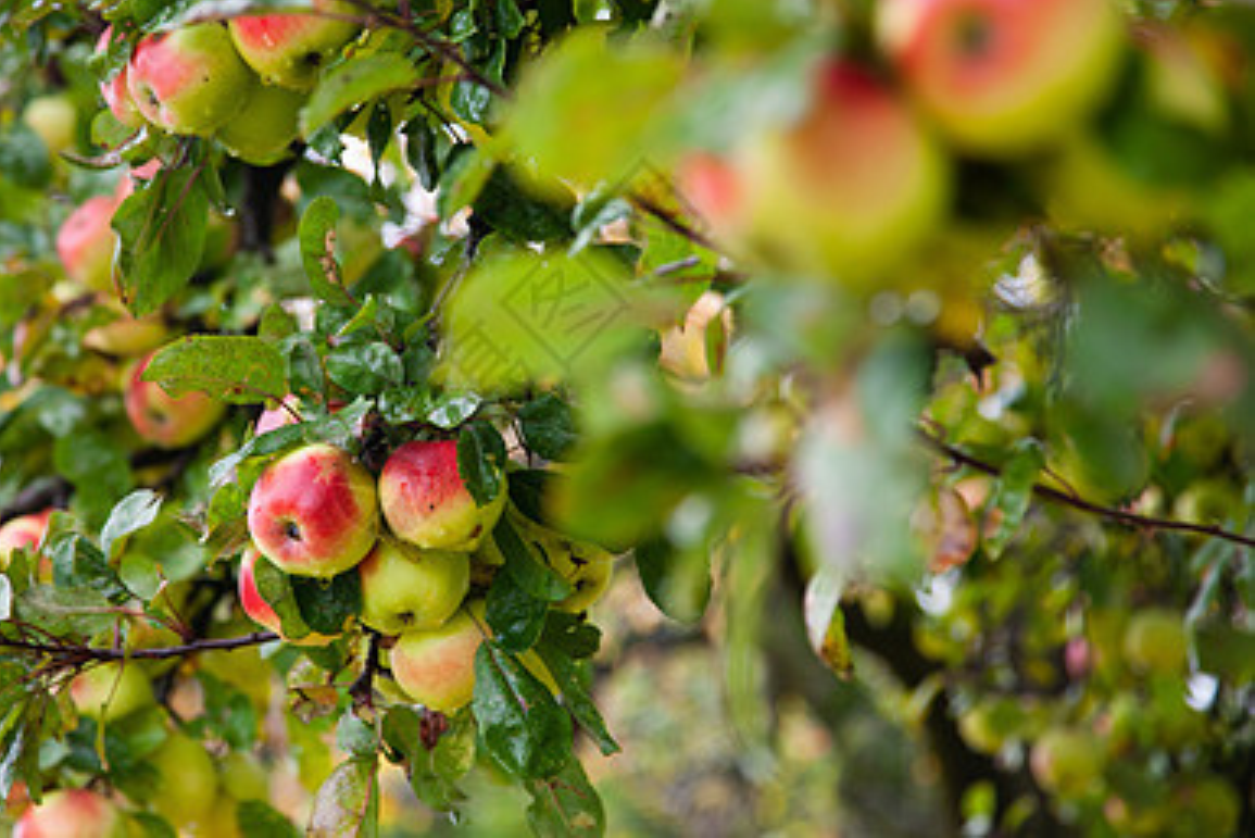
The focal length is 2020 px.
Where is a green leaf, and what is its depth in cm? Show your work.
Position in the image: (161, 236)
Endpoints: (138, 314), (180, 171)
Apparent size = √((180 − 138)² + (314 − 171)²) = 149 px
True size ≈ 8.1 cm
Distance = focal length × true size ÷ apparent size = 2020 × 8.1 ÷ 149 = 109.8 cm
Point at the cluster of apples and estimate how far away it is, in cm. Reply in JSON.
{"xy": [930, 102], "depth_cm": 50.5}
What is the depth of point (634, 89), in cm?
53.3
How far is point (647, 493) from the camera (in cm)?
52.2
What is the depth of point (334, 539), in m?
0.920
